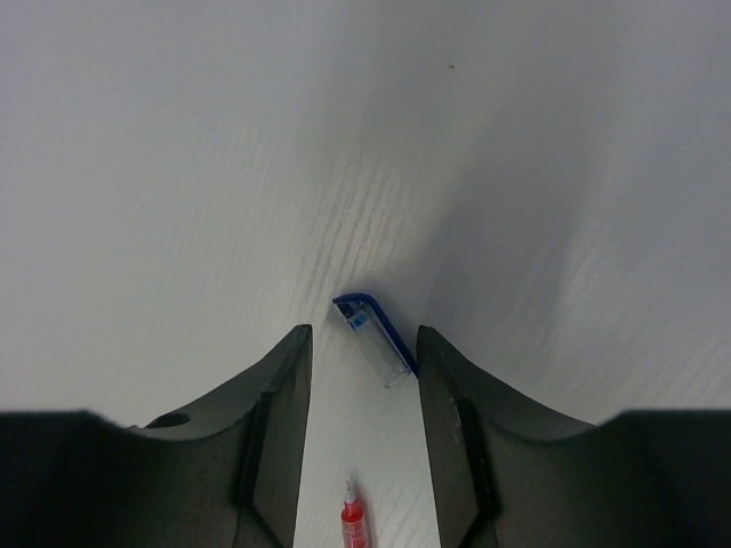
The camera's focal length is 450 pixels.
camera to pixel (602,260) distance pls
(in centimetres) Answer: About 12.9 centimetres from the camera.
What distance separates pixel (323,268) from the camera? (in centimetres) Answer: 15.5 centimetres, roughly.
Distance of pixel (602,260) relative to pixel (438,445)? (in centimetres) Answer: Looks like 7.3 centimetres.
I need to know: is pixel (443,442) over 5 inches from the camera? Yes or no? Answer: no
